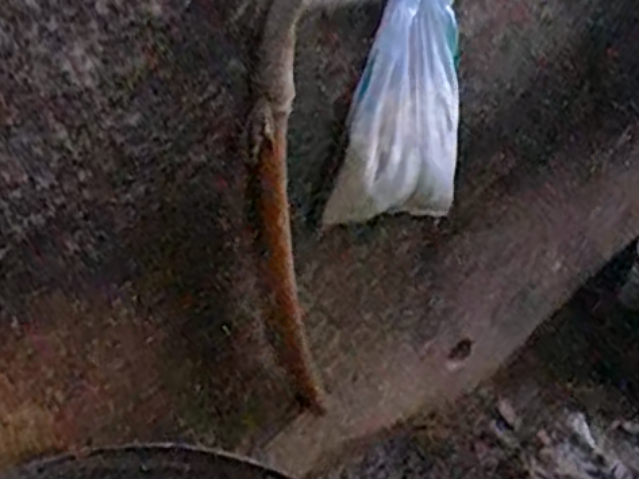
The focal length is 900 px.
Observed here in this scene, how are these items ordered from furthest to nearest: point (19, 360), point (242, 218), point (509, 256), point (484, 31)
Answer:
point (509, 256)
point (484, 31)
point (242, 218)
point (19, 360)

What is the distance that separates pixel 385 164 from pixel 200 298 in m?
0.361

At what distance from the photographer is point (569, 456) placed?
195.0cm

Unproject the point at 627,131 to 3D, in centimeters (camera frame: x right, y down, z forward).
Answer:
(71.2, -24.8, 204.8)

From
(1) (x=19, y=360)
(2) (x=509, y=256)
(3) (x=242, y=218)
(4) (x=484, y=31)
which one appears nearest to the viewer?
(1) (x=19, y=360)

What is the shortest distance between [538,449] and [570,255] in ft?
1.524

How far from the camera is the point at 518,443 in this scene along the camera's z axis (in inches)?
77.68

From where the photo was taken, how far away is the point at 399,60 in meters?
1.349

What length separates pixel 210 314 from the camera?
4.786 ft

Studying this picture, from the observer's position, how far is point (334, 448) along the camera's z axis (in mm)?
1823

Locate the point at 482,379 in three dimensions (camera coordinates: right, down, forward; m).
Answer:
(0.382, 0.326, 2.098)

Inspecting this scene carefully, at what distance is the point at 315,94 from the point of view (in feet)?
4.526

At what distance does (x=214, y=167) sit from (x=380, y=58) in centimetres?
30.2

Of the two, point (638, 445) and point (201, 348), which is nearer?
point (201, 348)

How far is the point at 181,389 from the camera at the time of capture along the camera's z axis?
4.903 feet

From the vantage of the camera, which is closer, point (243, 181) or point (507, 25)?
point (243, 181)

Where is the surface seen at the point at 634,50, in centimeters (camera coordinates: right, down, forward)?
(70.1, -41.9, 196.4)

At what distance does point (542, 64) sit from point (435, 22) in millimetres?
506

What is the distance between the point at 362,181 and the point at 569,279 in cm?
95.1

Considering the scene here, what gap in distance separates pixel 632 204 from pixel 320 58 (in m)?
1.162

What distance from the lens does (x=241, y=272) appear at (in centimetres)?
142.9

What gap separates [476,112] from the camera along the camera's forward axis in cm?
174.6

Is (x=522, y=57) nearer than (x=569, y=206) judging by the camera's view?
Yes
